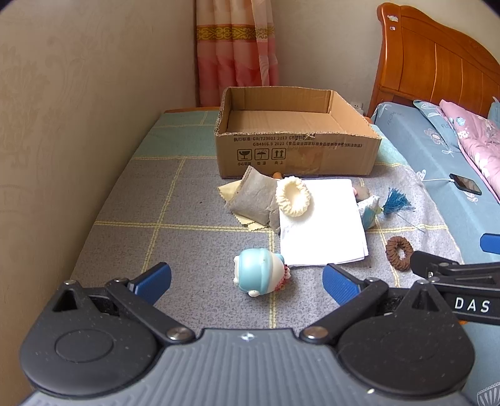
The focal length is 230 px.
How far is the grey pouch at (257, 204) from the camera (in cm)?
28.4
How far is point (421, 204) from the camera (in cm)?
30.3
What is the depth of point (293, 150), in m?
0.314
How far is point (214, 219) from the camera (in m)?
0.296
